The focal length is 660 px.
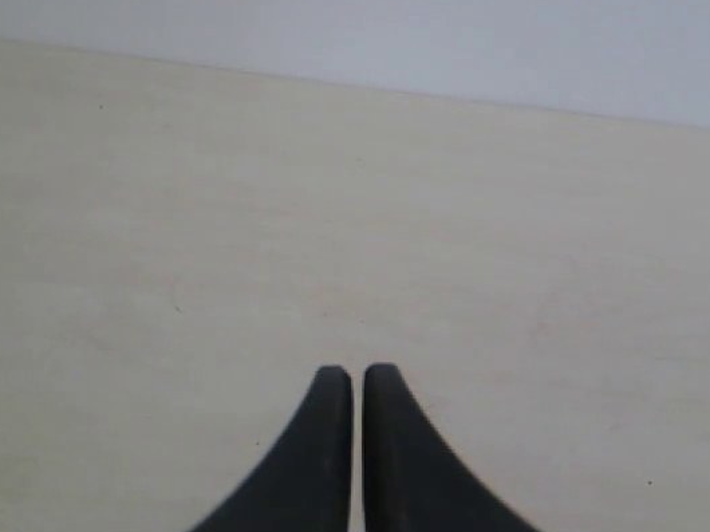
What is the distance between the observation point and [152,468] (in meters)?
0.297

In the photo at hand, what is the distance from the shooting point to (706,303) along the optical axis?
16.98 inches

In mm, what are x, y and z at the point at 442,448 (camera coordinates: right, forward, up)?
(11, 87, -23)

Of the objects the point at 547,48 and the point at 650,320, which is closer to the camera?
the point at 650,320

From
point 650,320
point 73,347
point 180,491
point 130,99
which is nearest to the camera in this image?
point 180,491

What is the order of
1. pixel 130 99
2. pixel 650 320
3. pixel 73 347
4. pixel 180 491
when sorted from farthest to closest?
1. pixel 130 99
2. pixel 650 320
3. pixel 73 347
4. pixel 180 491

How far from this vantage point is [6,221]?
0.421m

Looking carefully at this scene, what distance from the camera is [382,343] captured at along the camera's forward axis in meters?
0.374

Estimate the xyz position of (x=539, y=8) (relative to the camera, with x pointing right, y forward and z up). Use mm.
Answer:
(169, 597, 236)

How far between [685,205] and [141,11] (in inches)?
20.67

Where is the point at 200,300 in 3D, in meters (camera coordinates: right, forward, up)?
(-0.089, 0.385, -0.020)

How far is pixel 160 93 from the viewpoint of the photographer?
0.602 metres

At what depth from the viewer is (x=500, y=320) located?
398mm

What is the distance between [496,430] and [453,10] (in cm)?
42.1

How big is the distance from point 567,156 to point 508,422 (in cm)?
32.1

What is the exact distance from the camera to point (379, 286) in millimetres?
413

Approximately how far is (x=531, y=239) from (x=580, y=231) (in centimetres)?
4.3

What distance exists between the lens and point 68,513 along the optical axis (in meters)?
0.277

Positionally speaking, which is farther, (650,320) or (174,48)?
(174,48)

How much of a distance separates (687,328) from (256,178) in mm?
312

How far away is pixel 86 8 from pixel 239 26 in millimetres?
150

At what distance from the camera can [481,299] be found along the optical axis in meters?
0.412

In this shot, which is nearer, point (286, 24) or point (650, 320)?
point (650, 320)
